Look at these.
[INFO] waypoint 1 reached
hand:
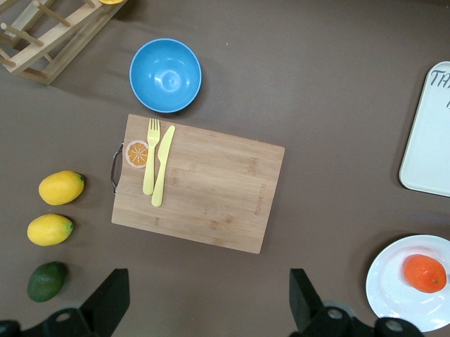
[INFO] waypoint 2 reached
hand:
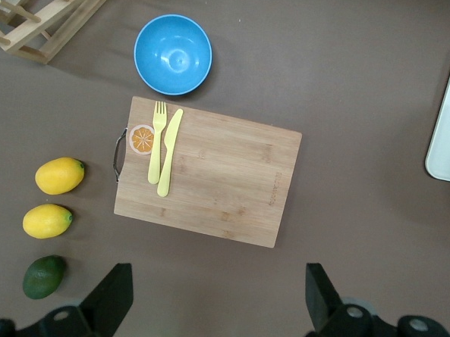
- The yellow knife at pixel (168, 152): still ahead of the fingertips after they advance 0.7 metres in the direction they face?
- no
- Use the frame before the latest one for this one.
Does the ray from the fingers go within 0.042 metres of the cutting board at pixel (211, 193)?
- yes
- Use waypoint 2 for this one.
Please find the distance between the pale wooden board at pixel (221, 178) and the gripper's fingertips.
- About 0.407 metres straight-line.
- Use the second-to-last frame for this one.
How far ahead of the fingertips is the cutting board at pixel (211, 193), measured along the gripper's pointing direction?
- Roughly 0.408 metres.
